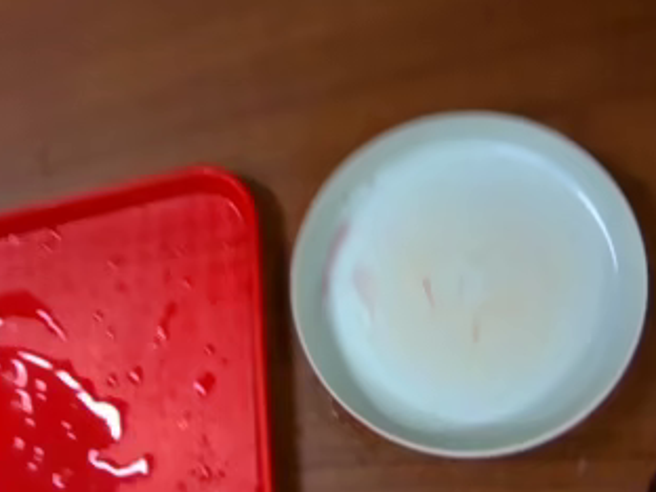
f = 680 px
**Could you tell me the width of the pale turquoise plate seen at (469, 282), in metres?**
Somewhere near 0.187 metres.

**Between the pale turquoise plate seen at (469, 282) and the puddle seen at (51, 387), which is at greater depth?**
My answer is the puddle.

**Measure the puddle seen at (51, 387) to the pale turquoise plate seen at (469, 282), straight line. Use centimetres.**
Roughly 27.9 centimetres.

